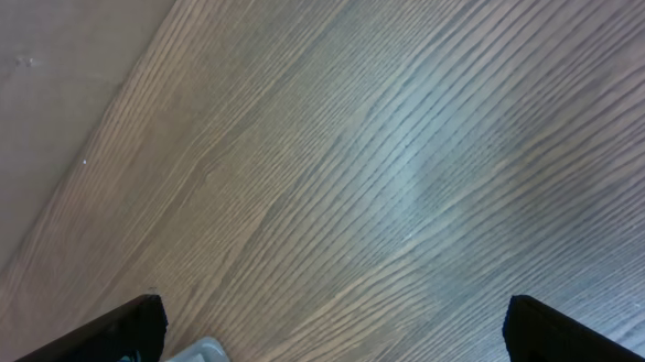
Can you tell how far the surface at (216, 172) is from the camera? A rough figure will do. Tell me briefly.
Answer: Close to 42 cm.
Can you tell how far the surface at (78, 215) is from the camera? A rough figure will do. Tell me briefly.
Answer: Close to 52 cm.
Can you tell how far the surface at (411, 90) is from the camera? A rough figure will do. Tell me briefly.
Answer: Close to 33 cm.
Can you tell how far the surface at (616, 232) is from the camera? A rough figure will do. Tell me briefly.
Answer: Close to 28 cm.
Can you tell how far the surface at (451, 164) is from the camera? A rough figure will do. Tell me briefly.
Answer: Close to 32 cm.
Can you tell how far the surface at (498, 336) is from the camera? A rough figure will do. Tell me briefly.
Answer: Close to 32 cm.
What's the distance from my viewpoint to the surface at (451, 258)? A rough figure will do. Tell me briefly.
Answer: 33 cm, roughly.
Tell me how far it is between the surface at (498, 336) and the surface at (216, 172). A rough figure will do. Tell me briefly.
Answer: Estimated: 34 cm.
